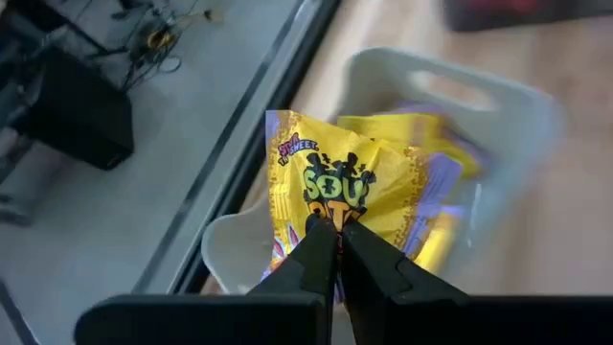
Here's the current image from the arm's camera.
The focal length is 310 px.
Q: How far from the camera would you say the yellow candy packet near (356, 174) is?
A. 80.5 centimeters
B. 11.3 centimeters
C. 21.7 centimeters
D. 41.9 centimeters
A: B
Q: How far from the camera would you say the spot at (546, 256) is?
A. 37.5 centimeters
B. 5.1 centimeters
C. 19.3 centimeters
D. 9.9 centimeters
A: C
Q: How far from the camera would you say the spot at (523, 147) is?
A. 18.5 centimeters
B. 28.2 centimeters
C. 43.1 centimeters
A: A
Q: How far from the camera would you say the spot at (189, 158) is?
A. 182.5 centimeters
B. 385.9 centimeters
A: A
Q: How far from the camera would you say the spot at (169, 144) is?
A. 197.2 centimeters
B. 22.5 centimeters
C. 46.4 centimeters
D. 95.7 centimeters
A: A
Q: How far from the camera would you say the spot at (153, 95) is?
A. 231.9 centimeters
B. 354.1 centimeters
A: A
